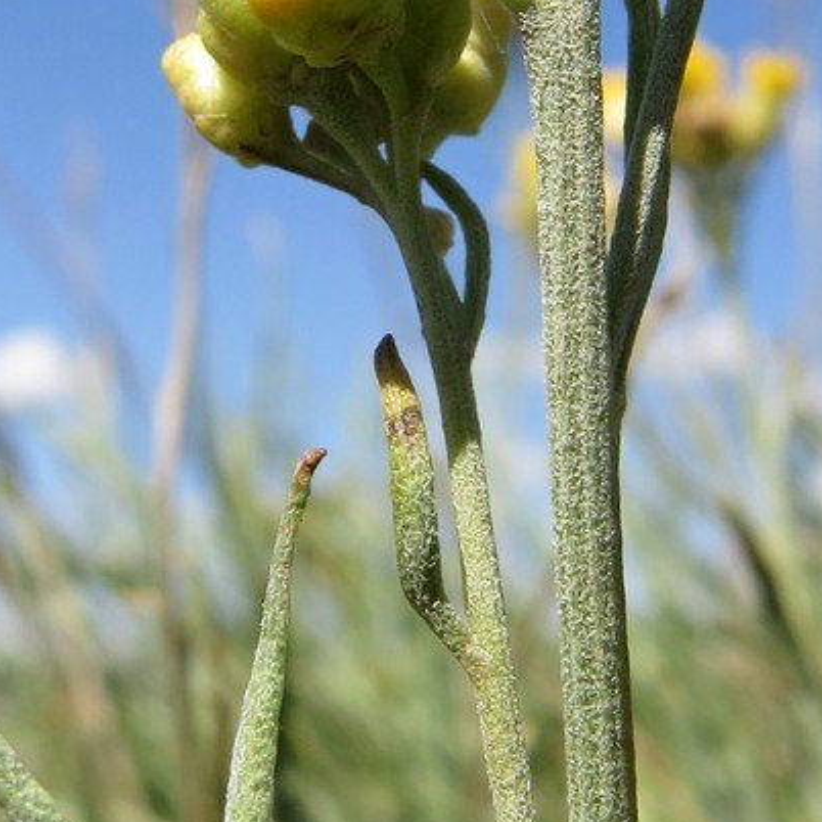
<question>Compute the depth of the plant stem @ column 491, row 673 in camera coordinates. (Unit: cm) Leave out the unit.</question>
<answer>7.1</answer>
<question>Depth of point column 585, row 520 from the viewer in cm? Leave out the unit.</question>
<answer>6.9</answer>
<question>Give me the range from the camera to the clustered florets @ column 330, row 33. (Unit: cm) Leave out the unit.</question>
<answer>8.1</answer>
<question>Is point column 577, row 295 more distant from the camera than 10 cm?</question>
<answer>No.</answer>
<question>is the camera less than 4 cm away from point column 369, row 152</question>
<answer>No.</answer>
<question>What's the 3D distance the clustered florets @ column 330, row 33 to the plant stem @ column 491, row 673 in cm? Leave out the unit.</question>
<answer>2.5</answer>
